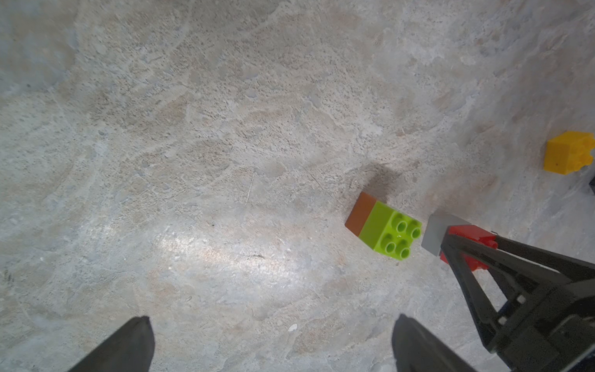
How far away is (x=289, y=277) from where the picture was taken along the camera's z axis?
0.715ft

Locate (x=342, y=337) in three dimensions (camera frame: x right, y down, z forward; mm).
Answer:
(43, 140, 267)

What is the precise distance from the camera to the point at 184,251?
6.92 inches

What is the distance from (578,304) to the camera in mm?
175

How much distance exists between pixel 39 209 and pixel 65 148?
37 mm

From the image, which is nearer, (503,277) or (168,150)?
(168,150)

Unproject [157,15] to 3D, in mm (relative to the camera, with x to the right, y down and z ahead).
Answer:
(-75, -85, 129)

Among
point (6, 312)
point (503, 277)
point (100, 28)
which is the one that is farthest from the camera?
point (503, 277)

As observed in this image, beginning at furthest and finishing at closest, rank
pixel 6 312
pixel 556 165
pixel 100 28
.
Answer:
pixel 556 165 → pixel 6 312 → pixel 100 28

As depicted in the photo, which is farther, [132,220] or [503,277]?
[503,277]

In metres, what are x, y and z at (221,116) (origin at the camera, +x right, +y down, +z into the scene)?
(-0.048, -0.041, 0.158)

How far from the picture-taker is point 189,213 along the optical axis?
0.169 metres

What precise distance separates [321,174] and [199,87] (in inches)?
4.04

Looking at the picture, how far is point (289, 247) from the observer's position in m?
0.209

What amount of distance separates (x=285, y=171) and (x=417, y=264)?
176 mm

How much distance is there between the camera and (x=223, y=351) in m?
0.216

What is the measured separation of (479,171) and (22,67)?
0.344 metres

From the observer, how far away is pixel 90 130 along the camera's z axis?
0.437 ft

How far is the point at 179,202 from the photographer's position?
0.539 ft

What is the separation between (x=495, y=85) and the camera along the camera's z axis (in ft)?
0.780

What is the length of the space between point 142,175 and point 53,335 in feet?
0.391

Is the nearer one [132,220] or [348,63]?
[132,220]

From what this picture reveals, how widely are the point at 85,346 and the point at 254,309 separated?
0.120 metres
